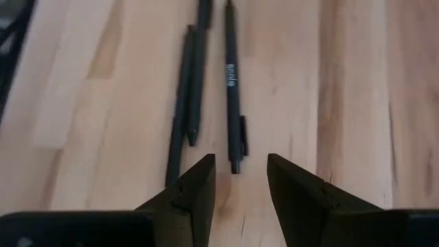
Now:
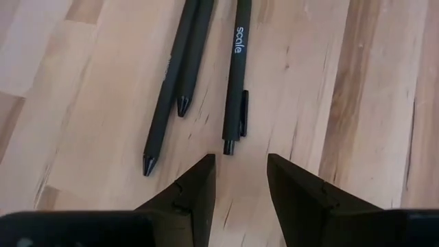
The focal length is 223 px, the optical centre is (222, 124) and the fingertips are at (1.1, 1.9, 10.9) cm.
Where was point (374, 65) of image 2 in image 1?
[350, 78]
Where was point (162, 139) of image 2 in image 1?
[179, 168]
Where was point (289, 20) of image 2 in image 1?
[270, 51]
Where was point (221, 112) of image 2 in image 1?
[225, 138]
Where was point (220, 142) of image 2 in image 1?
[227, 164]
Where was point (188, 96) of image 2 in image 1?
[195, 127]
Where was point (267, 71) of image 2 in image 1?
[258, 96]
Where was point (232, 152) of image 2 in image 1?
[238, 171]
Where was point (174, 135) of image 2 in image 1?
[188, 164]
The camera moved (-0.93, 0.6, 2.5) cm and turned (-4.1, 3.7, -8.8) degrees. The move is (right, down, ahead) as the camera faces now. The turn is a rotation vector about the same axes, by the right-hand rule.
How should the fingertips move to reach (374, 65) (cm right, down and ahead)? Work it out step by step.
Match in image 1: (350, 78)
Lens distortion: small
Corrected for the turn = (350, 78) rotated by (4.1, -3.7, 8.8) degrees = (340, 82)
Parallax in x = 340 - 374 = -34 px
Pixels from centre = 340 - 222 = 118 px
Depth = (focal length * move right - pixels from centre * move ahead) / parallax = (223 * (-0.93) - 118 * 2.5) / (-34) = (-207.39 - 295) / (-34) = -502.39 / (-34) = 14.8 cm
Right of the camera: about 10.3 cm
Down from the camera: about -3.9 cm
Offset = (right, down, depth) - fingertips = (10.3, -3.9, 14.8) - (1.1, 1.9, 10.9) = (9.2, -5.8, 3.9) cm
Between the fingers? no
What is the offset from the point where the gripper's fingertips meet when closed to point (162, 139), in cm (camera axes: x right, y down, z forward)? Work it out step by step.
Match in image 1: (179, 168)
Lens distortion: small
Corrected for the turn = (179, 168) rotated by (4.1, -3.7, 8.8) degrees = (159, 144)
Parallax in y = 144 - 139 = 5 px, too small to triangulate
Estimated depth: about 14.6 cm
Right of the camera = (x - centre x) * depth / focal length = (162 - 222) * 14.6 / 223 = -3.9 cm
Down from the camera = (y - centre y) * depth / focal length = (139 - 124) * 14.6 / 223 = 1.0 cm
Offset = (right, down, depth) - fingertips = (-3.9, 1.0, 14.6) - (1.1, 1.9, 10.9) = (-5.0, -0.9, 3.7) cm
Between the fingers? no
